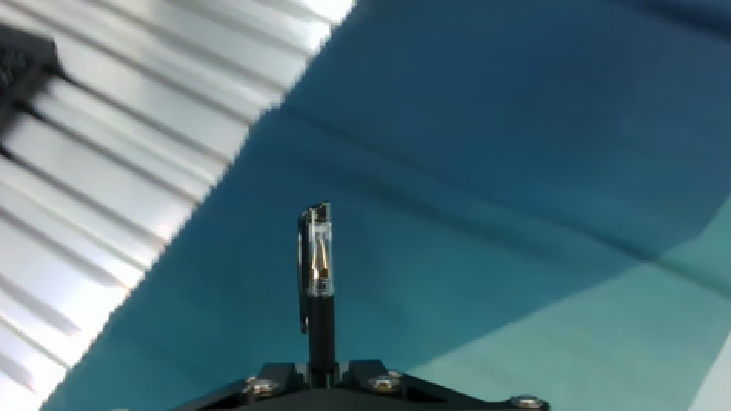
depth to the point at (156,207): 20.0 in
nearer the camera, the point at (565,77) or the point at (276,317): the point at (276,317)
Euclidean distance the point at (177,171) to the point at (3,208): 5.3 in
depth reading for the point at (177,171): 20.6 in
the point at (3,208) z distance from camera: 20.2 in
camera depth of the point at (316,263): 6.8 in
